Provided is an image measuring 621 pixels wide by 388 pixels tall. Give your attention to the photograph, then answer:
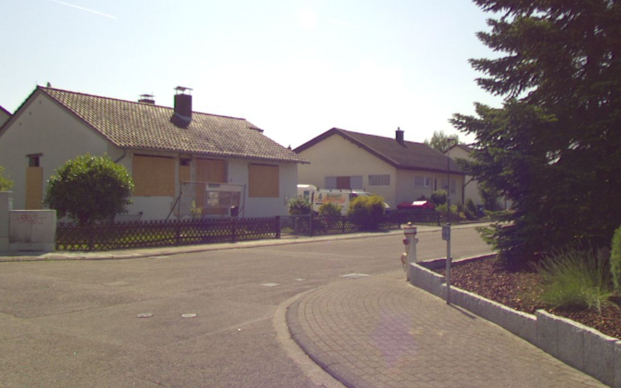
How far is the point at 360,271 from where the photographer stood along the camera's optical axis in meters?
12.9

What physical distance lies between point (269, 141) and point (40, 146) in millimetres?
11895

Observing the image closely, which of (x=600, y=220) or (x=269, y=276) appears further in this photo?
(x=269, y=276)

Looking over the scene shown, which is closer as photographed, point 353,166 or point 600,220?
point 600,220

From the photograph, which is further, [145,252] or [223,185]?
[223,185]

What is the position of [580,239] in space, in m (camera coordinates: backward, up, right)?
(-10.27, -0.77, 4.67)

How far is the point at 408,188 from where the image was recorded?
42589 millimetres

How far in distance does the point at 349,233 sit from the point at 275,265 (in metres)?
14.1

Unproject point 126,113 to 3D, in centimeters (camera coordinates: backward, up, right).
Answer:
(-2703, 355, -833)

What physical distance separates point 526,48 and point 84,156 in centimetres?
1747

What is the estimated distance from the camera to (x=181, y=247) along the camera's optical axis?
736 inches

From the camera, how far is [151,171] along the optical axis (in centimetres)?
2429

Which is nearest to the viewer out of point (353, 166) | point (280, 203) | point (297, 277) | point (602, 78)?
point (602, 78)

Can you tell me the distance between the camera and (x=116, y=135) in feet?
75.9

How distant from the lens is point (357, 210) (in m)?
29.2

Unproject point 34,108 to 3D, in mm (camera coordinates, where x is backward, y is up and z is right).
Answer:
(-25711, 3557, -11854)

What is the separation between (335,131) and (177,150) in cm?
2055

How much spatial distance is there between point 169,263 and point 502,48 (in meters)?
8.84

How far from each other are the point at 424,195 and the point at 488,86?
3284 cm

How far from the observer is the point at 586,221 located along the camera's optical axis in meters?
11.0

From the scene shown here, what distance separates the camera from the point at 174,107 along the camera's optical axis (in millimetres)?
30333

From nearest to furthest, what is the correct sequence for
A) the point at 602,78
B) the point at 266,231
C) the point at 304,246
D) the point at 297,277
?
the point at 602,78, the point at 297,277, the point at 304,246, the point at 266,231

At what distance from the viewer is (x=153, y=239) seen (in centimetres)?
1924
